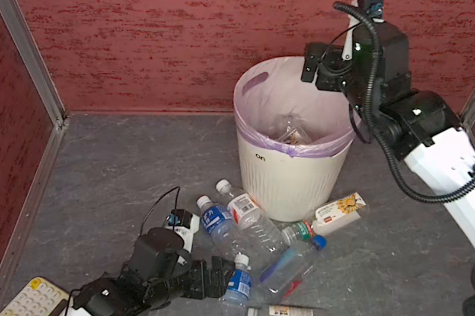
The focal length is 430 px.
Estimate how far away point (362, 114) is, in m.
0.586
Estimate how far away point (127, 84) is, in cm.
119.7
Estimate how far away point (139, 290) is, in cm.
61.0
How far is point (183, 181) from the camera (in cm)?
109.9
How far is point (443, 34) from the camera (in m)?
1.063
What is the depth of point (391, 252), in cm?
97.5
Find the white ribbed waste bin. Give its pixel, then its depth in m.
(296, 189), 0.902 m
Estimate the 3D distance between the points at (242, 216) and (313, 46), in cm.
44.4
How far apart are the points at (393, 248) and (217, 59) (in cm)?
63.7
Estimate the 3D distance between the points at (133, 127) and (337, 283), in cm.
69.2
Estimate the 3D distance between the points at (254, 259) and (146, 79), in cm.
57.3
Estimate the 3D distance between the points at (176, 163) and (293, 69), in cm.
40.3
